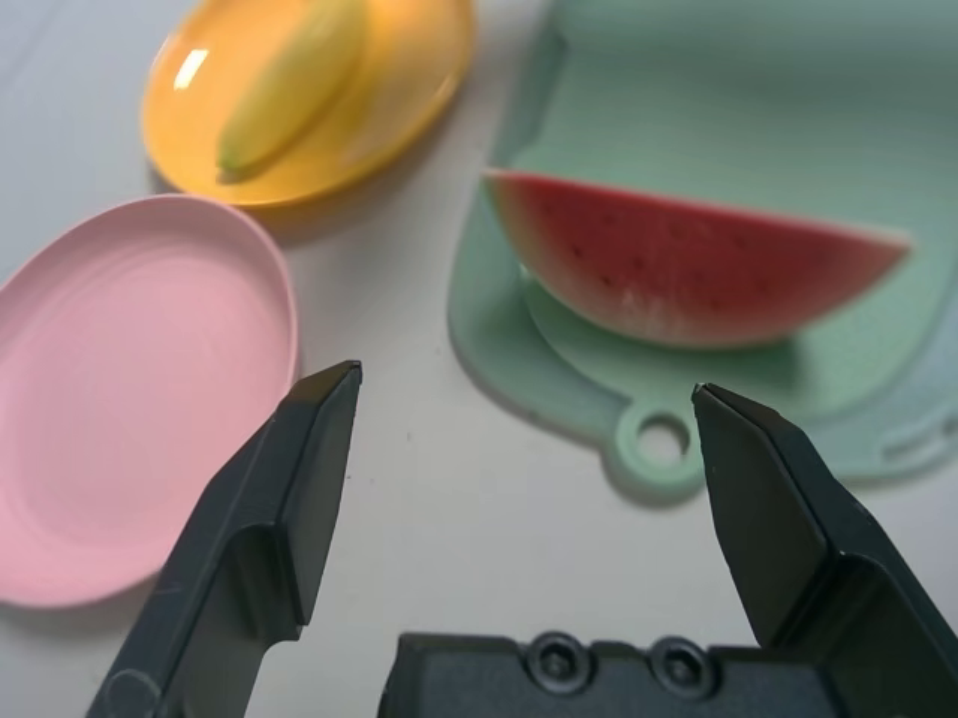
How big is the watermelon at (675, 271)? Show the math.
Actual span ≈ 10.6 cm
Edges: (512, 245), (850, 300)
Span in the image = √((850 - 512)² + (300 - 245)²) = 342 px
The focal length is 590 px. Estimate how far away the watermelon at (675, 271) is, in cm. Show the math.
Depth = focal length · actual span / span in the image = 590 · 10.6 / 342 = 18.3 cm
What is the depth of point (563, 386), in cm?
22.7
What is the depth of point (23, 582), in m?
0.25
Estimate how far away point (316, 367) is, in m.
0.27
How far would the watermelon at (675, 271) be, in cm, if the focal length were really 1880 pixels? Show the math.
Depth = focal length · actual span / span in the image = 1880 · 10.6 / 342 = 58.3 cm
